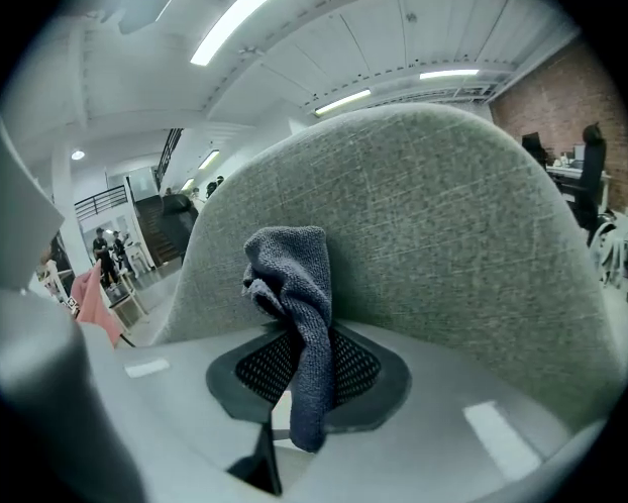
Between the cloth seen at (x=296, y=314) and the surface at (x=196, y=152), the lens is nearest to the cloth seen at (x=296, y=314).
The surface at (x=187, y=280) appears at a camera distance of 13.4 centimeters.
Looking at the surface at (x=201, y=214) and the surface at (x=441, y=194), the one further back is the surface at (x=201, y=214).
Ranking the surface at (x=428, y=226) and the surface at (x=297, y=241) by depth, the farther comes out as the surface at (x=297, y=241).
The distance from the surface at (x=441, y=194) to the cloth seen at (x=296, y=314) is 9.7 centimeters.
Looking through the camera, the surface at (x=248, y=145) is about 305.9 centimeters away.
